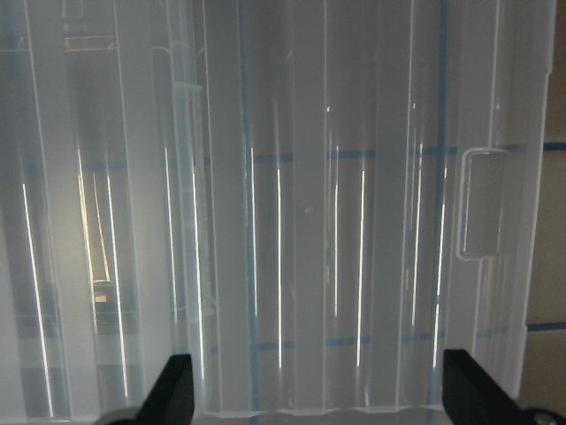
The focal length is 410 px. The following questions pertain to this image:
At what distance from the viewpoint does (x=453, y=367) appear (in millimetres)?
137

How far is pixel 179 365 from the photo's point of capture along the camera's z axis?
0.452 feet

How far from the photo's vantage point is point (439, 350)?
1.747 ft

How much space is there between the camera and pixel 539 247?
1.769 ft

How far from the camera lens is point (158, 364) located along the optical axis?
472 millimetres

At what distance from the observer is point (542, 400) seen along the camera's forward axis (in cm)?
58.3

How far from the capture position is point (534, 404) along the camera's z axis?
0.581m

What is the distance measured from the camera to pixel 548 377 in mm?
576

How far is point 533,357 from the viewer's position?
0.569m
